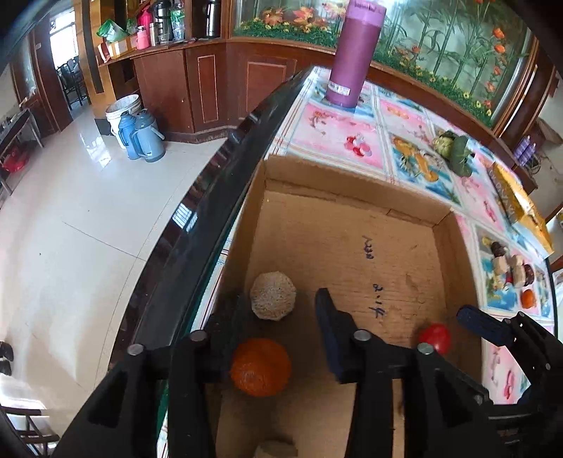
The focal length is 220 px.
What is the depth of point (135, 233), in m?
0.979
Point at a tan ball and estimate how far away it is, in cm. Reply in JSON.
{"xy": [272, 291], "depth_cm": 12.8}
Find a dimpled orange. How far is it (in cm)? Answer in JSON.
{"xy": [260, 369], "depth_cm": 9.8}
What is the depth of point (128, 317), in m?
0.135
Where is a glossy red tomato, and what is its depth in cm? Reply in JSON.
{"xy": [436, 334], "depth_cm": 12.1}
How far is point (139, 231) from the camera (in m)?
0.987
